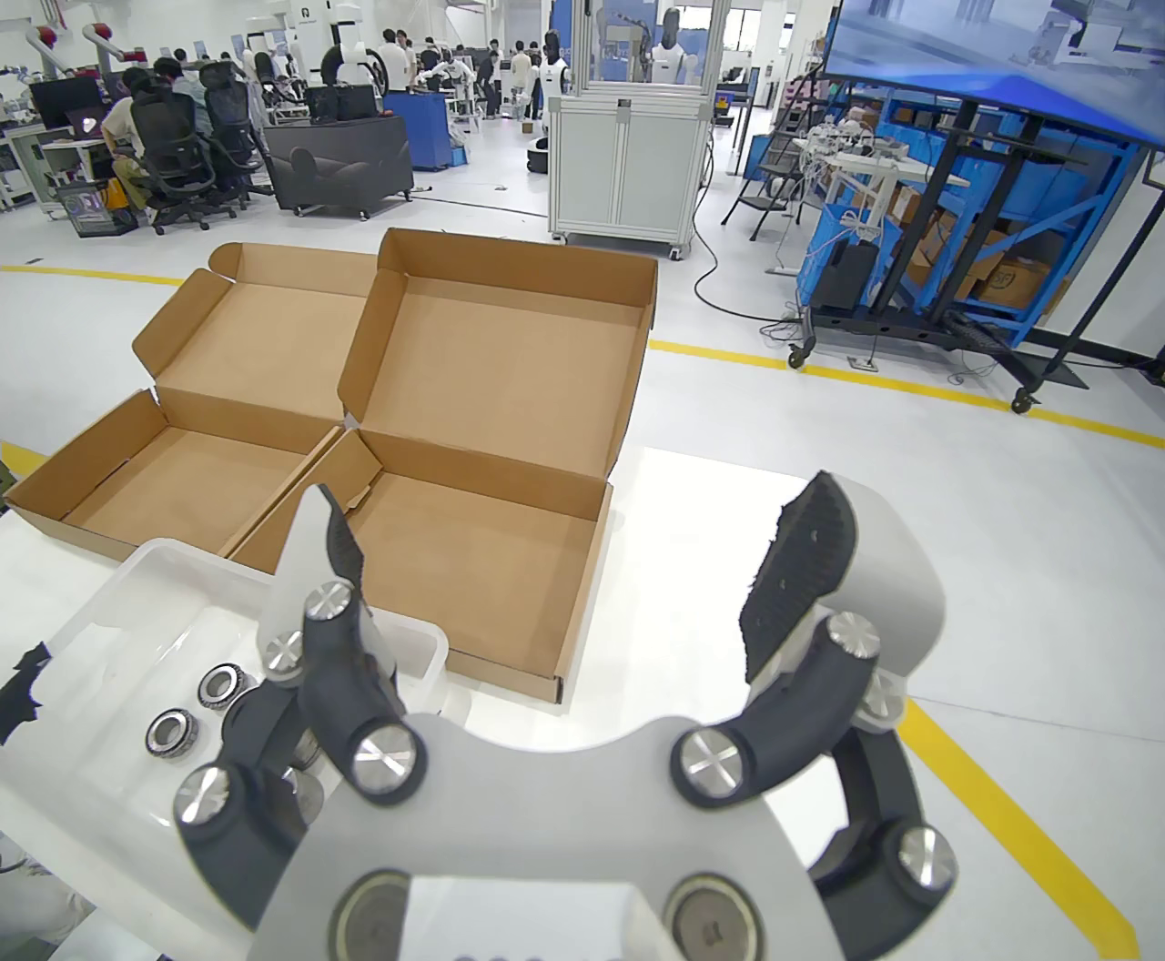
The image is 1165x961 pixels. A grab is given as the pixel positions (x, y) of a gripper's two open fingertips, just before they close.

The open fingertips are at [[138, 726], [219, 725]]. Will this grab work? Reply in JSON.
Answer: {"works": true}

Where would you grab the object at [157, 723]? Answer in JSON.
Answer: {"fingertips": [[167, 788], [178, 690]]}

